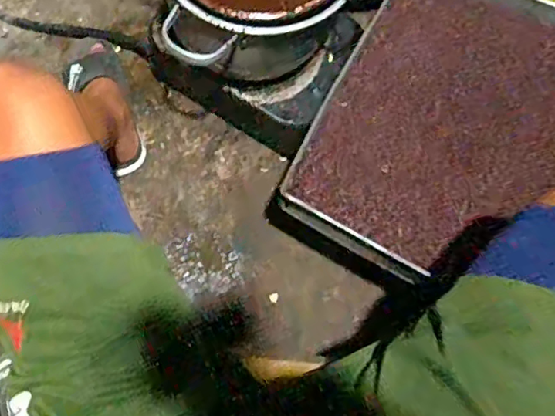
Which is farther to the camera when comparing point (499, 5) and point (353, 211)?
point (499, 5)

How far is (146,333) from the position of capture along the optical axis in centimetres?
48.8

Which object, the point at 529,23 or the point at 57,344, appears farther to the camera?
the point at 529,23

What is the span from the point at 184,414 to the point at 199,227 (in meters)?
0.462

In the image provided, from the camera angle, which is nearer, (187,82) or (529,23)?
(529,23)

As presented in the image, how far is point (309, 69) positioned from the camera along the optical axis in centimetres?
90.2

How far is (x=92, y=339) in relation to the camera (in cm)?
46.4

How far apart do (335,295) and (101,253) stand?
1.665ft

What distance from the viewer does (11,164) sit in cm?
44.3

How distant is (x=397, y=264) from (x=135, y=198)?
0.428 meters

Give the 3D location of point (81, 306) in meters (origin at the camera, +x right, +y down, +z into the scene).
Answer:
(-0.164, 0.081, 0.462)

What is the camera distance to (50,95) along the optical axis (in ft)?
1.541

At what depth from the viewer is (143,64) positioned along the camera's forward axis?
3.159ft

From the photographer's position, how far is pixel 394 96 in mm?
789

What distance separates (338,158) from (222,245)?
264 mm

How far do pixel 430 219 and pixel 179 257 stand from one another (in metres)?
0.384

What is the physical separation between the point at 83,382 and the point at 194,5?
45.4 centimetres

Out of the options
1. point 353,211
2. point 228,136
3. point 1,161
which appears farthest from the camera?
point 228,136

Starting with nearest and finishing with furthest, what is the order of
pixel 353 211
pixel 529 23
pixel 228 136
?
pixel 353 211, pixel 529 23, pixel 228 136

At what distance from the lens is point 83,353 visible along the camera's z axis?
46.0 cm

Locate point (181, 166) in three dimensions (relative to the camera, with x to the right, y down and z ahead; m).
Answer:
(-0.166, -0.072, 0.942)

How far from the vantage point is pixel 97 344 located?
46.7 centimetres

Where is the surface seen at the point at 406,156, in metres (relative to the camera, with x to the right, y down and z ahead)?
(0.167, -0.072, 0.780)
